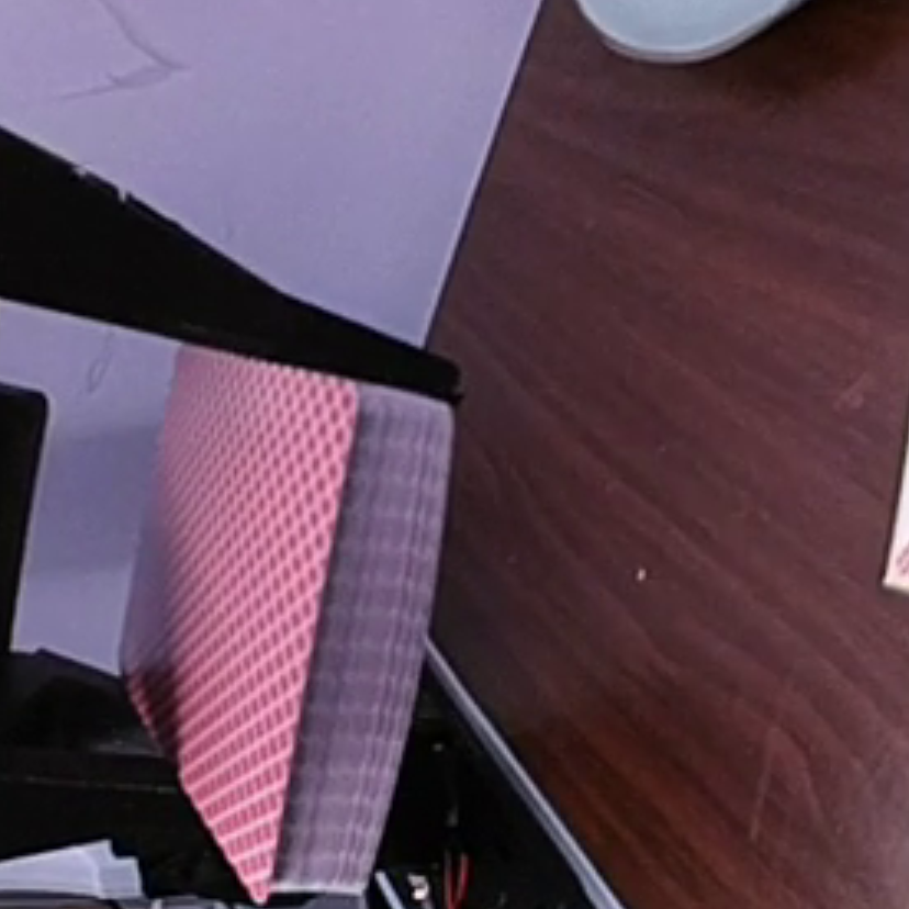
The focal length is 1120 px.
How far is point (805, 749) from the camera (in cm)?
32.5
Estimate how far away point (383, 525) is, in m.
0.12
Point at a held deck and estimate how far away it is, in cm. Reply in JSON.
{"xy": [288, 610], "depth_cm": 12.5}
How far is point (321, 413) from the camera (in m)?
0.12
